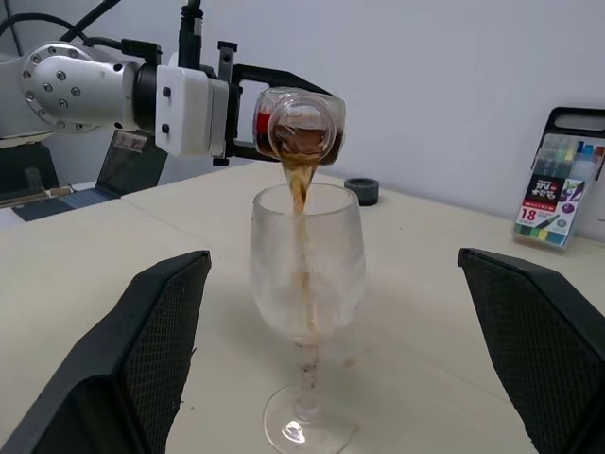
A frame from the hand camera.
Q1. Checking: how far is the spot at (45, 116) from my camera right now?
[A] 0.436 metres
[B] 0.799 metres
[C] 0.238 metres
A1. [C] 0.238 metres

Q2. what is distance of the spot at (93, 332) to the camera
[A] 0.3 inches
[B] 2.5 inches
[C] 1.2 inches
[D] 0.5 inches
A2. [B] 2.5 inches

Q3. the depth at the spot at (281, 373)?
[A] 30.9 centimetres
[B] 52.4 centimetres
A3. [A] 30.9 centimetres

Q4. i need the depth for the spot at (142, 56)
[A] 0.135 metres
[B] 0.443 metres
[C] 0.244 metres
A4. [C] 0.244 metres

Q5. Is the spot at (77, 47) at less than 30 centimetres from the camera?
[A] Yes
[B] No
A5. [A] Yes

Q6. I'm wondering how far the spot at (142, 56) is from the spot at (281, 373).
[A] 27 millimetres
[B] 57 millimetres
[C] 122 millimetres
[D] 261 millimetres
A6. [D] 261 millimetres

